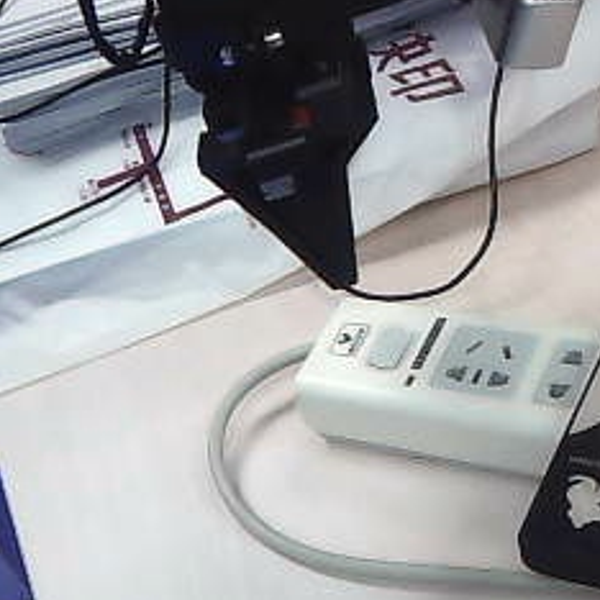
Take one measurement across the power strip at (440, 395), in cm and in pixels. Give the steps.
Physical span ≈ 5.9 cm
Opposite edges: (430, 455), (456, 314)
Span in the image = √((456 - 430)² + (455 - 314)²) = 143 px
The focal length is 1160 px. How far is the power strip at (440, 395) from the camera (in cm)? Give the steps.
Depth = focal length × physical span / span in the image = 1160 × 5.9 / 143 = 47.9 cm
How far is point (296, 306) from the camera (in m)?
0.556
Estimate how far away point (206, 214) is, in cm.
58.2
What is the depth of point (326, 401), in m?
0.468
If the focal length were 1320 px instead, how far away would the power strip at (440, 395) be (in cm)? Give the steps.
Depth = focal length × physical span / span in the image = 1320 × 5.9 / 143 = 54.5 cm
